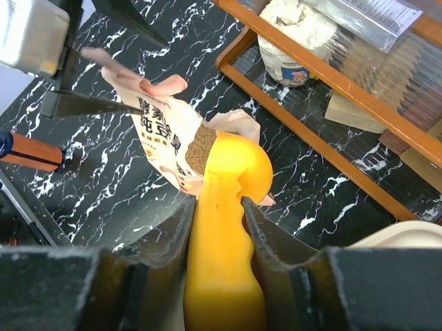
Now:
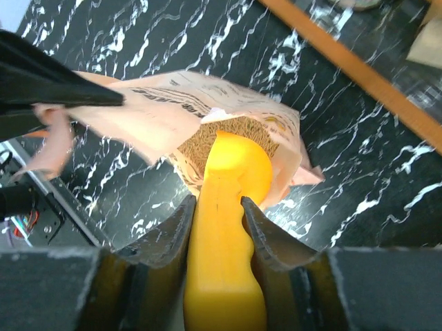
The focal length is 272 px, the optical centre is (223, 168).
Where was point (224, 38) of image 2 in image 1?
[201, 100]
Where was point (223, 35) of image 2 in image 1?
[201, 98]
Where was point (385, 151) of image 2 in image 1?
[317, 180]
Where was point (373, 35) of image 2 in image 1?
[303, 103]
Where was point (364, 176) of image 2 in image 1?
[304, 199]
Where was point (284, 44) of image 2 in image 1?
[245, 106]
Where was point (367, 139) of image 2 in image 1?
[304, 172]
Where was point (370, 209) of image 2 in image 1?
[310, 225]
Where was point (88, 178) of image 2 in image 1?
[75, 207]
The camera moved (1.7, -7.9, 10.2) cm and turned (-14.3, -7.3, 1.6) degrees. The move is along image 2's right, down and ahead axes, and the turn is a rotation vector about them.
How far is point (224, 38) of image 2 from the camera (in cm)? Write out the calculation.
Same point in image 1: (201, 100)
Lens distortion: small
With the camera's turn undone = (201, 100) rotated by (14.3, 7.3, -1.6) degrees = (232, 22)
Shift in y = 22 − 38 = -16 px
Pixels from centre = 22 − 168 = -146 px
Depth = (focal length × move down − pixels from centre × move ahead) ÷ shift = (272 × (-7.9) − (-146) × 10.2) ÷ (-16) = (-2148.8 − (-1489.2)) ÷ (-16) = -659.6 ÷ (-16) = 41.2 cm
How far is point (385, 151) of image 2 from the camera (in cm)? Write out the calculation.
Same point in image 1: (317, 180)
Lens distortion: small
With the camera's turn undone = (317, 180) rotated by (14.3, 7.3, -1.6) degrees = (360, 107)
Shift in y = 107 − 151 = -44 px
Pixels from centre = 107 − 168 = -61 px
Depth = (focal length × move down − pixels from centre × move ahead) ÷ shift = (272 × (-7.9) − (-61) × 10.2) ÷ (-44) = (-2148.8 − (-622.2)) ÷ (-44) = -1526.6 ÷ (-44) = 34.7 cm
